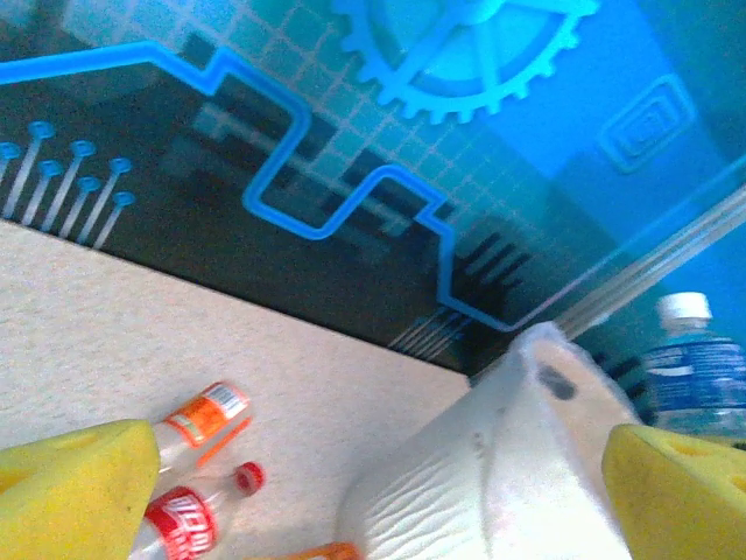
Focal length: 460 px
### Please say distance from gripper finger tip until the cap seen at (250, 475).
0.403 meters

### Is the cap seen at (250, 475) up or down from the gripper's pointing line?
down

